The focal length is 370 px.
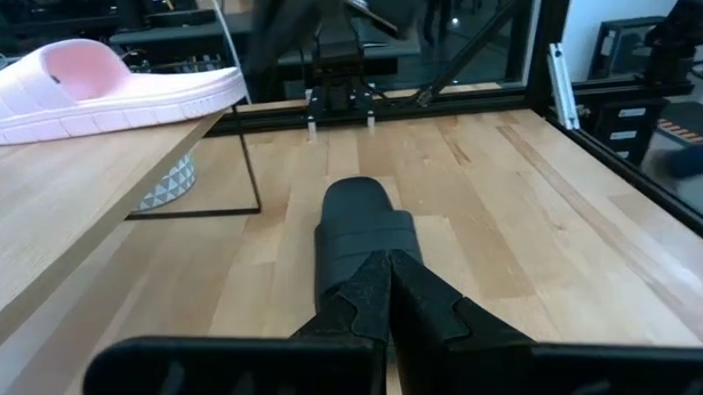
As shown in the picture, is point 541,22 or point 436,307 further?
point 541,22

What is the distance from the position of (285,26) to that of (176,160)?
12.7 centimetres

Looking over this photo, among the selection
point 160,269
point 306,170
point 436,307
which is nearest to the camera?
point 436,307

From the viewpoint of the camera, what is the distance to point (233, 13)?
1090mm

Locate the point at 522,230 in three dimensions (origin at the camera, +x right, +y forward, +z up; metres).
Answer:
(0.181, 0.388, -0.035)

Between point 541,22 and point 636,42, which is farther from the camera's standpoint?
point 636,42

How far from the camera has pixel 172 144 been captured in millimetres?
276

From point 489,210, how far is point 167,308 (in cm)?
34.9

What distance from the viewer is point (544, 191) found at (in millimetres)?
448

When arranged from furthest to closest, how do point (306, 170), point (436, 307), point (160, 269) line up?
point (306, 170)
point (160, 269)
point (436, 307)

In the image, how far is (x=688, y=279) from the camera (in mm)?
311

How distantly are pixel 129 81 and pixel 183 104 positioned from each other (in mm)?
97

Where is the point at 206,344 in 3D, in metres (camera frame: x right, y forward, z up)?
(-0.014, 0.035, -0.014)

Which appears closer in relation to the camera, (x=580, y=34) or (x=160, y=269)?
(x=160, y=269)

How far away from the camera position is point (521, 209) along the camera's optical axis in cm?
41.9

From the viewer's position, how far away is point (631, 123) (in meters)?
0.698

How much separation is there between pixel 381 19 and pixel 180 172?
1.170ft

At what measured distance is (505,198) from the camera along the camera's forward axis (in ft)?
1.452

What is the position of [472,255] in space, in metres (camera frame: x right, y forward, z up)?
(0.119, 0.361, -0.057)

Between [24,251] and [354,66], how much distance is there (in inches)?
21.81

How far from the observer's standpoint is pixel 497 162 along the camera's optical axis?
1.716 ft

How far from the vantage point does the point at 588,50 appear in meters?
3.397

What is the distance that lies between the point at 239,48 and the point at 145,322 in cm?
78.7
